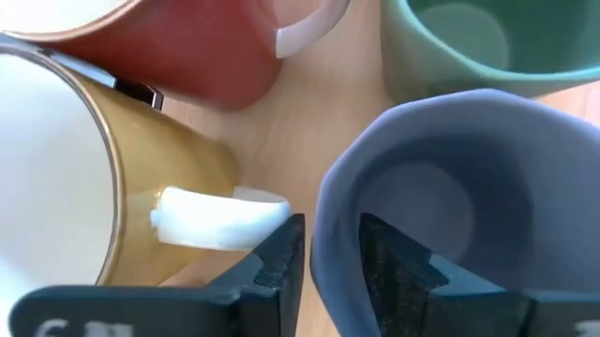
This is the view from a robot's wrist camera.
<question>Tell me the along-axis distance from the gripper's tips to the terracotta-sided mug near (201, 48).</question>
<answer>16 millimeters.</answer>
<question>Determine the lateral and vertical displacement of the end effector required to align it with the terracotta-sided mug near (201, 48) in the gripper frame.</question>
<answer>45 millimeters to the left / 60 millimeters up.</answer>
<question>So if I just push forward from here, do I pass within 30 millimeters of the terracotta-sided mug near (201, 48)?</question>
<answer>No.</answer>
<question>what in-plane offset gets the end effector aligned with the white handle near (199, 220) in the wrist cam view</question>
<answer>39 millimeters to the left / 14 millimeters up.</answer>
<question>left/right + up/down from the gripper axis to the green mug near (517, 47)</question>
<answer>108 millimeters to the right / 63 millimeters up.</answer>
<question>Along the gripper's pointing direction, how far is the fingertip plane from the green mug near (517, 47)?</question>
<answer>83 millimeters.</answer>
